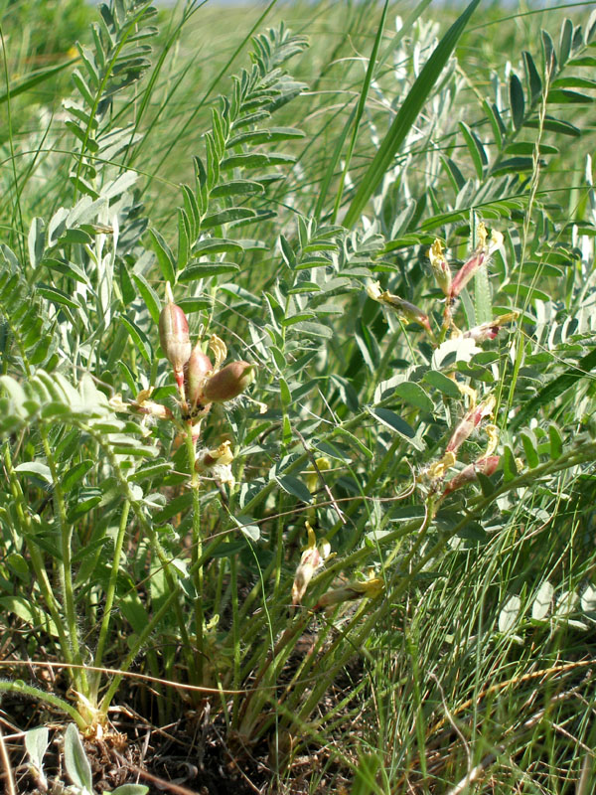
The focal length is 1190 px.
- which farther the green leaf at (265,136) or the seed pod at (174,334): The green leaf.
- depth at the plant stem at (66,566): 11.7 inches.
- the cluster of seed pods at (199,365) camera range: 11.1 inches.
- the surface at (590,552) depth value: 13.4 inches.
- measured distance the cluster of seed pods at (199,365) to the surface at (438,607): 3.6 inches.
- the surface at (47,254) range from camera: 12.1 inches.
